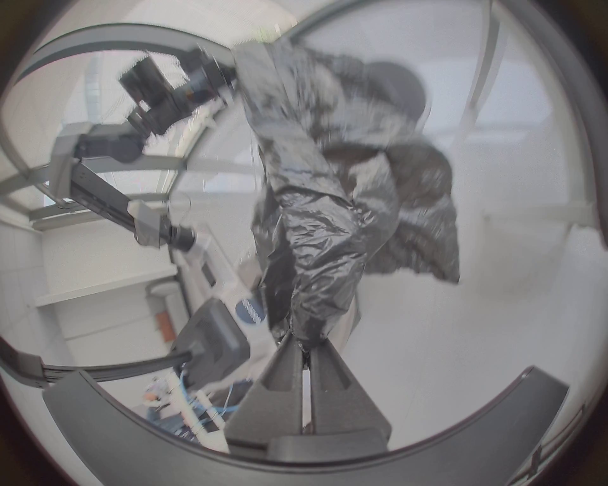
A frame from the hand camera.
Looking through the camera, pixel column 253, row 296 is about 39cm away.
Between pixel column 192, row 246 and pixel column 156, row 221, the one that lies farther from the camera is pixel column 192, row 246.
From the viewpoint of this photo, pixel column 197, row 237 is 48cm away.
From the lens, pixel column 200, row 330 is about 32cm away.
